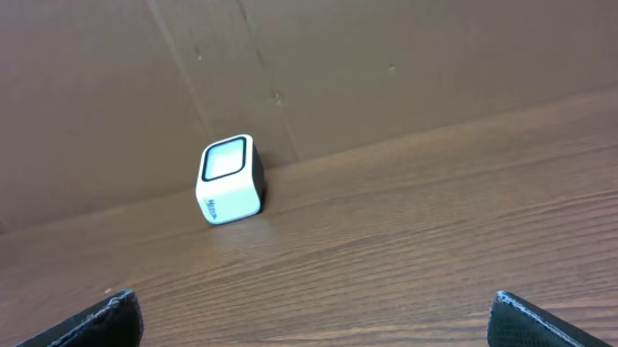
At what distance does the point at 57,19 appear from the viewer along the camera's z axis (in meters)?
0.609

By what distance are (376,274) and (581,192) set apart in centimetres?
22.3

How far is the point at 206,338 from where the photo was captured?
0.346 meters

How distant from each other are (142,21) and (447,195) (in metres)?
0.541

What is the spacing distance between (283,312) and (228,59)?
423 millimetres

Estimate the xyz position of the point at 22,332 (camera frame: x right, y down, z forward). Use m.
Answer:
(-0.368, 0.204, 0.459)

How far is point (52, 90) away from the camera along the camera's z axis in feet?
2.209

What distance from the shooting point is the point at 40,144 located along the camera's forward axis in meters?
0.734

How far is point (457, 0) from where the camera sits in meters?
0.509

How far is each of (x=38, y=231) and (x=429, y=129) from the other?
33.69 inches

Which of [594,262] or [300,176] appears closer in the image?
[594,262]

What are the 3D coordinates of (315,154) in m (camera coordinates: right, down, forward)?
(0.012, -0.034, 0.651)

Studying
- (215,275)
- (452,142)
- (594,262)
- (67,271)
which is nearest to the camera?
(594,262)

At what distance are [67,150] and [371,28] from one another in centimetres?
63.8

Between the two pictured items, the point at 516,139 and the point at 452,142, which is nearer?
the point at 516,139

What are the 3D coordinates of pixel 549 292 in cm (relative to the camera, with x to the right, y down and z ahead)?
(18.6, 9.2, 27.2)

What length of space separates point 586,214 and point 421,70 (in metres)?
0.316

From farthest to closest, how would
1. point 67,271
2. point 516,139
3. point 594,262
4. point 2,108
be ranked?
point 2,108
point 67,271
point 516,139
point 594,262

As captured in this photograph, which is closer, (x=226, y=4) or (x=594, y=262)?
(x=594, y=262)

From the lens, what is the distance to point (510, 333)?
0.083 m

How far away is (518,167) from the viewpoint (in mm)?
425

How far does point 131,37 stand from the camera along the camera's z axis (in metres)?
0.604

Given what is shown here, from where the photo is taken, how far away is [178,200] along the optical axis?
68.4 centimetres
